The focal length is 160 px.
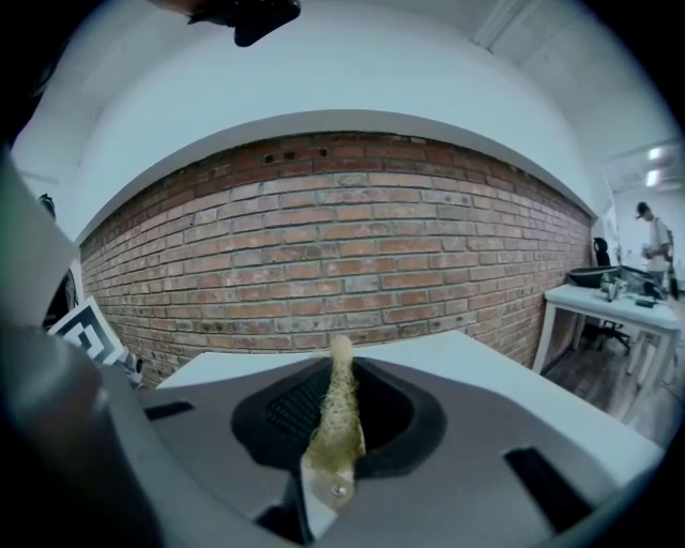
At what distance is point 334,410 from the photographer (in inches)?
3.30

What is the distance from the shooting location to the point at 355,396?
0.306ft

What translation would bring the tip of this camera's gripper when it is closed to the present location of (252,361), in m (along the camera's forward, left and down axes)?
(0.258, 0.233, 0.169)

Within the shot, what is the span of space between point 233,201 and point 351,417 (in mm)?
653

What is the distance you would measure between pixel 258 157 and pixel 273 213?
0.233 meters

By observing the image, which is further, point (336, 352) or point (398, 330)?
point (398, 330)

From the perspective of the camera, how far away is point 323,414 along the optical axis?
0.083 m

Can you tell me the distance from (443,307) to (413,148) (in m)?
0.616

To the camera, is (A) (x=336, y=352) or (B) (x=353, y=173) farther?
(B) (x=353, y=173)

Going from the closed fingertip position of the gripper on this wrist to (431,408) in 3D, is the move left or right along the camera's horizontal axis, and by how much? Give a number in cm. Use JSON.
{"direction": "right", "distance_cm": 4.0}

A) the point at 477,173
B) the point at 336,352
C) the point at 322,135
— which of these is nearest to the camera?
the point at 336,352

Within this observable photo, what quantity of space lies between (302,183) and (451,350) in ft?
2.144

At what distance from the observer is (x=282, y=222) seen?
490mm

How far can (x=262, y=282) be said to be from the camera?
1.639ft

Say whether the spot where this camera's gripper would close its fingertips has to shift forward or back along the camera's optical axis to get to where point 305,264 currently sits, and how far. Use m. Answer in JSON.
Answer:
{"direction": "forward", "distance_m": 0.397}

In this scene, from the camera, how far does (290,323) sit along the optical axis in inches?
20.24

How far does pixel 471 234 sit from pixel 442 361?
50.5 centimetres

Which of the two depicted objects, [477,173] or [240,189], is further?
[477,173]

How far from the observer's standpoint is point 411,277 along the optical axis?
1.728 feet

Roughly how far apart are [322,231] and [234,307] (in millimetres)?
401

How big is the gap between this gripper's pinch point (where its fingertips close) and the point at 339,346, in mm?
14

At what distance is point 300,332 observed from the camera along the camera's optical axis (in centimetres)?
51.8

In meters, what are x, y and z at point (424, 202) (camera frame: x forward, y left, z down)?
(0.512, -0.288, -0.263)

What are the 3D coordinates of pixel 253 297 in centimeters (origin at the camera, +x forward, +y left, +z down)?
(50.1, 30.3, 6.8)

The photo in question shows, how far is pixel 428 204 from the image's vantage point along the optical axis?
1.684 ft

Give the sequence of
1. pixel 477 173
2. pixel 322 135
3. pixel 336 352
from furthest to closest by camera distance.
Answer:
pixel 477 173 → pixel 322 135 → pixel 336 352

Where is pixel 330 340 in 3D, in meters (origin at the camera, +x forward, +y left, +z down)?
(0.525, 0.045, 0.217)
